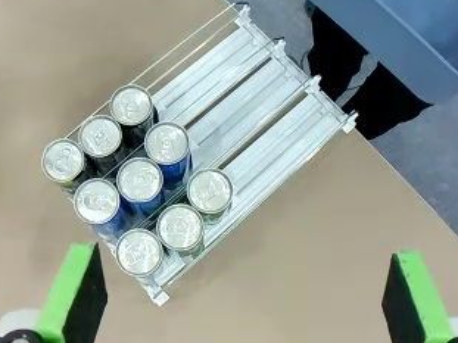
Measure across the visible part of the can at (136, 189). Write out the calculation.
Physical size ≈ 5.4 cm
Opposite edges: (122, 200), (161, 172)
Size in pixels = √((161 − 122)² + (200 − 172)²) = 48 px
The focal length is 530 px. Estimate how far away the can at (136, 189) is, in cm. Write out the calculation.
Depth = focal length × physical size / size in pixels = 530 × 5.4 / 48 = 59.6 cm
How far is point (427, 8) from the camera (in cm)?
58.0
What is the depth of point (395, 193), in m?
0.740
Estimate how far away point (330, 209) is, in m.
0.725
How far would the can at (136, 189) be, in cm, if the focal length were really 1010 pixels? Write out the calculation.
Depth = focal length × physical size / size in pixels = 1010 × 5.4 / 48 = 113.6 cm
